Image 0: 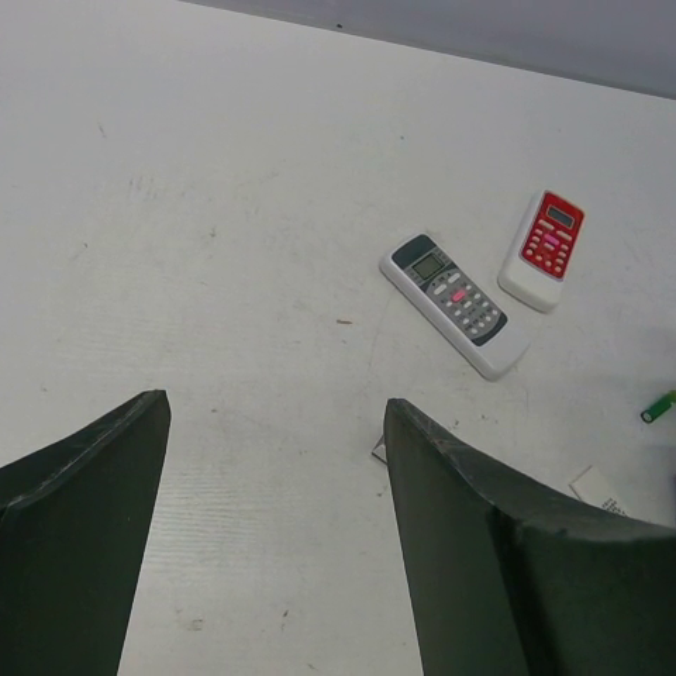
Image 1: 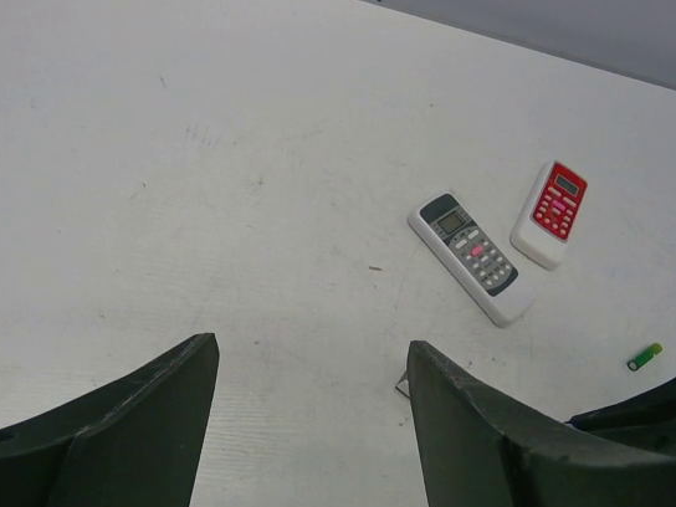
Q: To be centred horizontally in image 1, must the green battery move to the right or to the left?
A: Left
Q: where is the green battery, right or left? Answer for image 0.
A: Right
